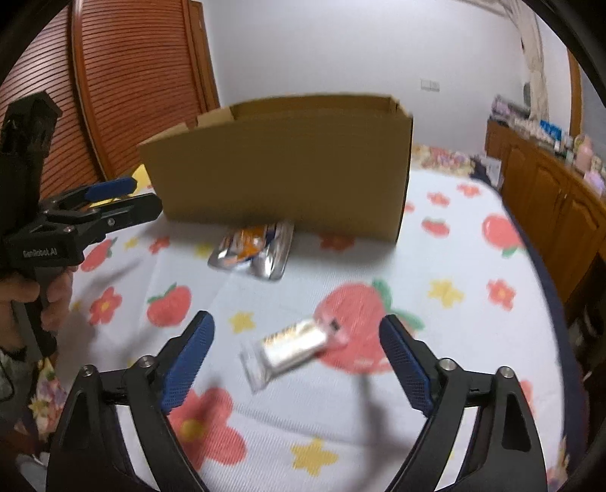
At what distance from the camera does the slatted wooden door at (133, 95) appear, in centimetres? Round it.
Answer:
60 centimetres
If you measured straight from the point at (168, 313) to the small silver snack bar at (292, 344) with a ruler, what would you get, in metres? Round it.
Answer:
0.12 metres
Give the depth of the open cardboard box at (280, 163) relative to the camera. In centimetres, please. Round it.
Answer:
18 centimetres
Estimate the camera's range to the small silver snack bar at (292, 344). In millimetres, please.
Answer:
132 millimetres
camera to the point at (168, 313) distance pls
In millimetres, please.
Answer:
175 millimetres
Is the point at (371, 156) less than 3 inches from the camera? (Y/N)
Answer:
N
